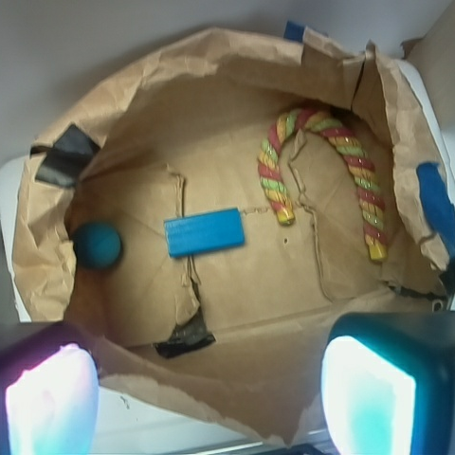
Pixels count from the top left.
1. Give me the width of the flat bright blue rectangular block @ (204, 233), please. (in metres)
0.032 metres
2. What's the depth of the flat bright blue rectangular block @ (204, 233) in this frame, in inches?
10.0 inches
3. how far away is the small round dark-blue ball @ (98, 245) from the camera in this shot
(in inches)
10.0 inches
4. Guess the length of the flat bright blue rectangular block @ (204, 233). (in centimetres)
6.4 centimetres
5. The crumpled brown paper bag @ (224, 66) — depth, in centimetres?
20.9 centimetres
